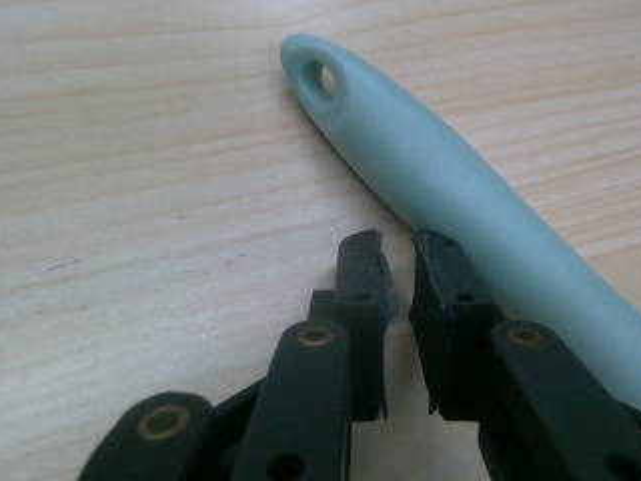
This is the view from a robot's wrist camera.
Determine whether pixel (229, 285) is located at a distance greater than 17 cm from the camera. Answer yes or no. no
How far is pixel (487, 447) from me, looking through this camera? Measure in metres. The camera is 0.070 m from pixel (487, 447).
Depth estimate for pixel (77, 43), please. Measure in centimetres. Pixel (77, 43) sits about 12.7 cm away.
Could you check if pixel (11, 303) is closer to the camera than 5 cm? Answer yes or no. no
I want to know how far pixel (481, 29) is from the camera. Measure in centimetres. About 14.8 cm.
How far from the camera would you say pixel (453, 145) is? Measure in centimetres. Around 9.1 cm.
